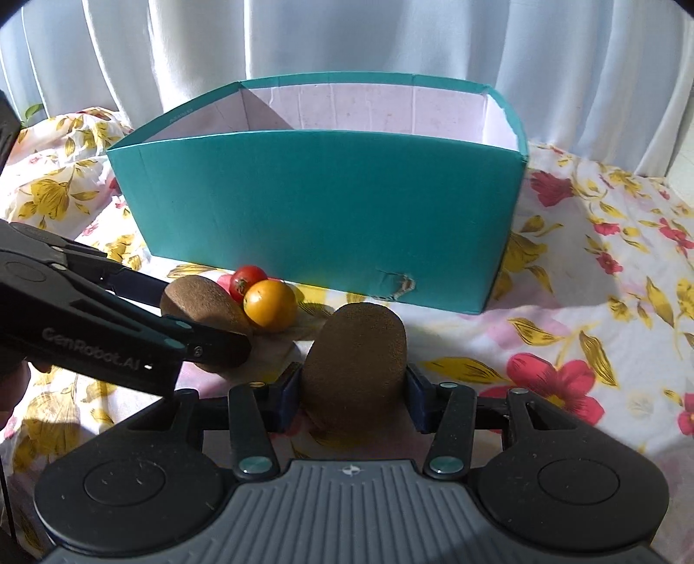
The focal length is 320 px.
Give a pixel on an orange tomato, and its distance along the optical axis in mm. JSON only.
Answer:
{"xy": [270, 304], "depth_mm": 176}

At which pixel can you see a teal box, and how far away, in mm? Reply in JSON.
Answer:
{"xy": [321, 208], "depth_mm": 168}

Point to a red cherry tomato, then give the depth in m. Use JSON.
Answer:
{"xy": [248, 278], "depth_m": 0.195}

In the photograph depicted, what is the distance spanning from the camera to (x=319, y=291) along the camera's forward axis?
214 mm

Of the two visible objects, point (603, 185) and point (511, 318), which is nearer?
point (511, 318)

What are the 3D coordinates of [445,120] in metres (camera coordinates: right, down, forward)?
(0.098, -0.177, 0.290)

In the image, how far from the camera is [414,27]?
0.310 meters

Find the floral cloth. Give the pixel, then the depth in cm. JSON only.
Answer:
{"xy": [586, 304], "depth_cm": 19.3}

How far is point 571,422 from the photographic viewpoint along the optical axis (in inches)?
2.53

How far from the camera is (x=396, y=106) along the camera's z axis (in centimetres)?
29.5

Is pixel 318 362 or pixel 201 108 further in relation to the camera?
pixel 201 108

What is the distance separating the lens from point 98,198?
351 millimetres

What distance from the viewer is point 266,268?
0.718 feet

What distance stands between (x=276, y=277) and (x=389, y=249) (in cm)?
8.9

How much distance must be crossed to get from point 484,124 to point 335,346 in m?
0.283

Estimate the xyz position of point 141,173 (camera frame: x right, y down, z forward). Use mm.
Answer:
(-150, -85, 185)

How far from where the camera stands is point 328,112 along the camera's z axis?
0.319 metres

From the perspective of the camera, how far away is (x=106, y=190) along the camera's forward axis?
1.184 ft

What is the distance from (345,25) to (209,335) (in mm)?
414

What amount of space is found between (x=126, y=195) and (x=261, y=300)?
0.159 meters

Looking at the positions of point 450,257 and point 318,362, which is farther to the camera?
point 450,257
